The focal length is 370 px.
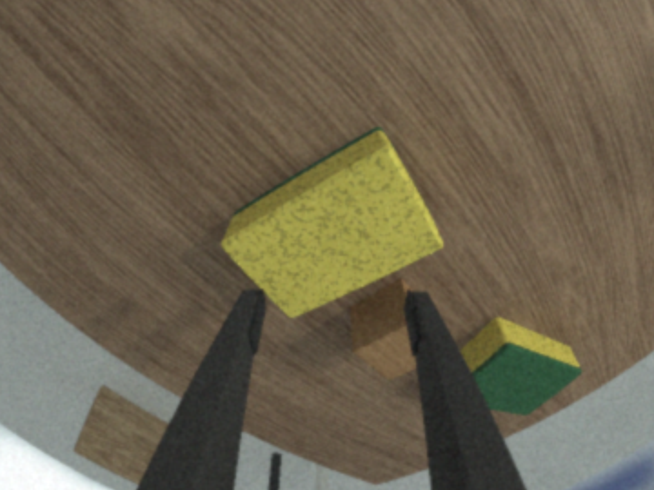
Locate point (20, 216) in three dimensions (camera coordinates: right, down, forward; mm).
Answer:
(-232, -19, 209)

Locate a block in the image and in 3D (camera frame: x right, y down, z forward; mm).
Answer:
[384,331], at (34, 51, 210)

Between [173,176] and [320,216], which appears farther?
[173,176]

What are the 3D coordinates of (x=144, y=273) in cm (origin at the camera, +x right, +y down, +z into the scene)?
(-12.8, 2.0, 23.5)

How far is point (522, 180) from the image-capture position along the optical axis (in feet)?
0.633

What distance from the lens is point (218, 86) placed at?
0.166m

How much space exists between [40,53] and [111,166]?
0.281ft

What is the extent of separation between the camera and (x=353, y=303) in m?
0.247

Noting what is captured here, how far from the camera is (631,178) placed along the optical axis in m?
0.187

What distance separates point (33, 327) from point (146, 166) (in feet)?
5.562

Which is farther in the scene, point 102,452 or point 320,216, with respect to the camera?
point 102,452

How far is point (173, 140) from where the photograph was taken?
0.597 ft

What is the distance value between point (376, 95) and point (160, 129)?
116 millimetres

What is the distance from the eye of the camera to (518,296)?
0.245 meters

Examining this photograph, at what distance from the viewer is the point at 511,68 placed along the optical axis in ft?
0.514

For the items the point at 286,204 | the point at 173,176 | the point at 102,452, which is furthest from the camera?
the point at 102,452

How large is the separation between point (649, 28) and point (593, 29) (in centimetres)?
4.9

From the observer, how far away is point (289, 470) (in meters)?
1.941

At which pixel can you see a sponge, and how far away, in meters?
(333,225), 0.172 meters
